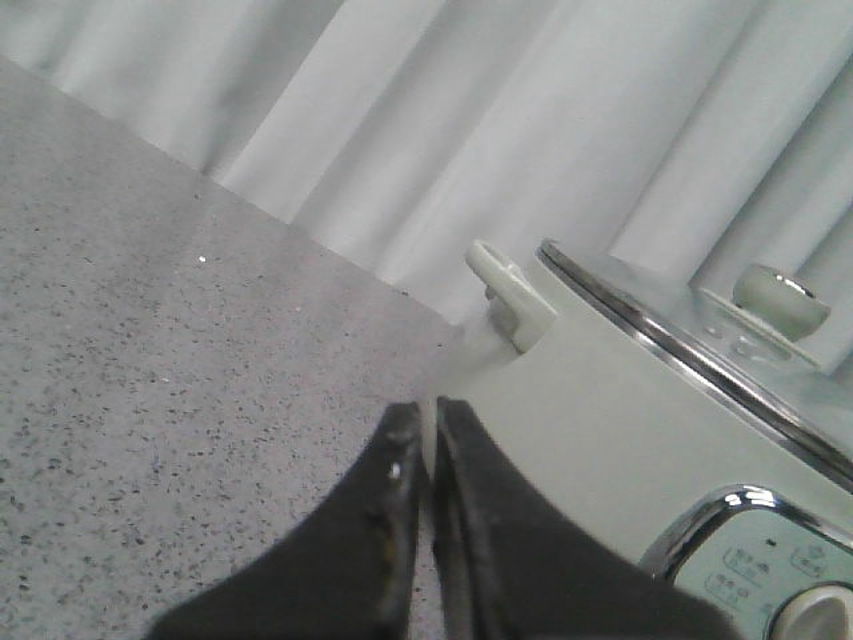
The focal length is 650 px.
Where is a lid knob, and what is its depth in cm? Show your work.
Location: (768, 294)
Endpoints: (767, 322), (794, 280)
Size in the image = sqrt((794 - 767)^2 + (322 - 280)^2) = 50 px
Physical size ≈ 2.5 cm
Distance = focal length * physical size / size in the image = 650 * 2.5 / 50 = 32.5 cm
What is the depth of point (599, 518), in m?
0.27
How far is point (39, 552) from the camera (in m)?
0.20
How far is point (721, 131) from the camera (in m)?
0.68
